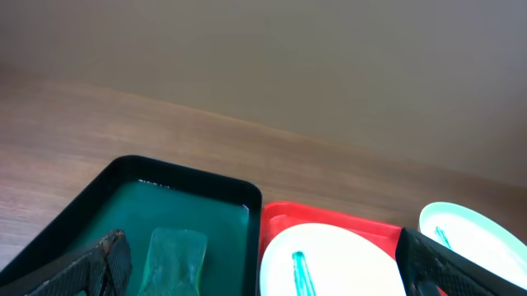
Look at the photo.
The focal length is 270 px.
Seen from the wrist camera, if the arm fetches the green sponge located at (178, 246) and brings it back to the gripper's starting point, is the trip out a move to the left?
yes

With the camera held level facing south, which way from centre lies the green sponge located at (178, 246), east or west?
east

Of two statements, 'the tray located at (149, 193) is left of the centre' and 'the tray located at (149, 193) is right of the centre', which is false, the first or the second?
the second

